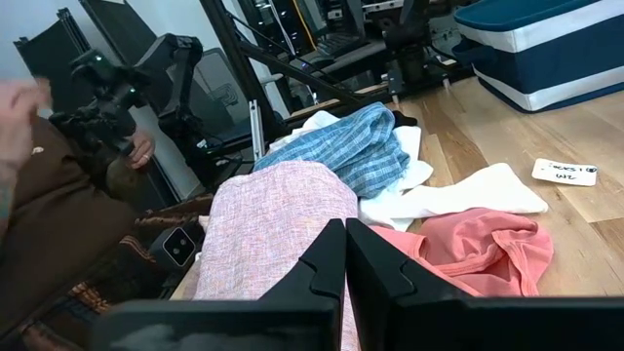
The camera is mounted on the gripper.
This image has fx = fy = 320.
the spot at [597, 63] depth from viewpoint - 38.9cm
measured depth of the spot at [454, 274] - 25.4cm
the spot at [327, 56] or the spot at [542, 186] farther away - the spot at [327, 56]
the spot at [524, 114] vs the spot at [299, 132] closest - the spot at [524, 114]
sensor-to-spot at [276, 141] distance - 81.0cm
